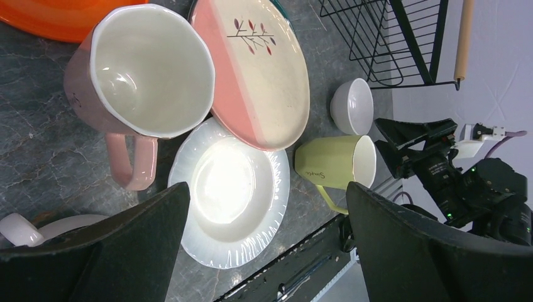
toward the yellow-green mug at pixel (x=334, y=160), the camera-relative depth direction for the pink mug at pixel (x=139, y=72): farther
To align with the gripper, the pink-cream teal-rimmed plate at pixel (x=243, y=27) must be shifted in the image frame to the right.
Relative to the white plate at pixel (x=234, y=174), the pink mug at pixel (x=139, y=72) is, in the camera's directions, 7.1 cm left, 10.0 cm up and 10.5 cm back.
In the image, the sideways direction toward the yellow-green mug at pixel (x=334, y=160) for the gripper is right.
